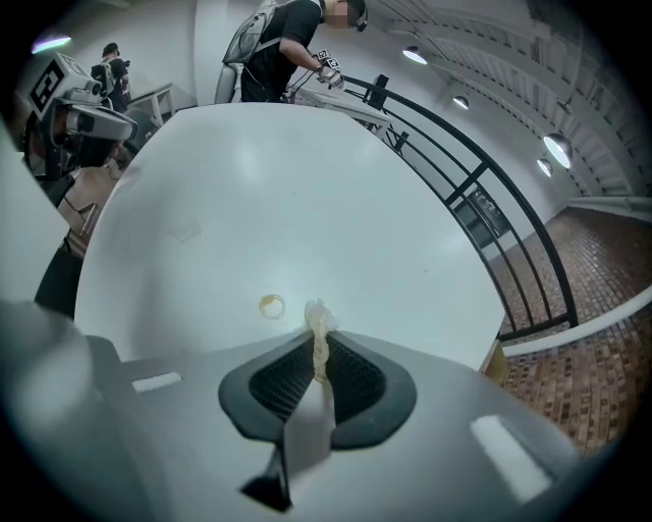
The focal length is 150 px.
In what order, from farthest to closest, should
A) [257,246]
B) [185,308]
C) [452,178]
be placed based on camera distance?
[452,178]
[257,246]
[185,308]

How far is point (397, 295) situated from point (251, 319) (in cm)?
12.8

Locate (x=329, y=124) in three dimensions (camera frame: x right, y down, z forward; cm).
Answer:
(1.1, -35.1, 33.7)

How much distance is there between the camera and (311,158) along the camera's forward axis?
21.9 cm

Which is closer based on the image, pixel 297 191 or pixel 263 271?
pixel 263 271

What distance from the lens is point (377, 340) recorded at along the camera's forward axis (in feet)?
0.39

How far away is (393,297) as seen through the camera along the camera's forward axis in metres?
0.14

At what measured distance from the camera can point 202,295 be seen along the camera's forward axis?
0.306 feet

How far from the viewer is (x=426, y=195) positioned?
0.878 feet

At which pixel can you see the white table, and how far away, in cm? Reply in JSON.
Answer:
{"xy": [307, 185], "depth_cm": 18.2}

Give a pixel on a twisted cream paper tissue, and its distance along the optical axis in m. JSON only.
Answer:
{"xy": [317, 319], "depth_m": 0.114}

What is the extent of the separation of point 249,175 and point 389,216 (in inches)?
7.42

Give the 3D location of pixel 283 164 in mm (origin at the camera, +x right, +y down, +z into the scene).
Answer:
(-58, -128, 193)

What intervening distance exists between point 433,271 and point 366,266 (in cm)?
9.8

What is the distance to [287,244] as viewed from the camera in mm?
134

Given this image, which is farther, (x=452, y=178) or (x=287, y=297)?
(x=452, y=178)

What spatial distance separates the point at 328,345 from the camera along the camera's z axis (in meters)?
0.10

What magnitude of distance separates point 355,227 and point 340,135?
29.7cm

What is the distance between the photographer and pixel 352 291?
12.8cm
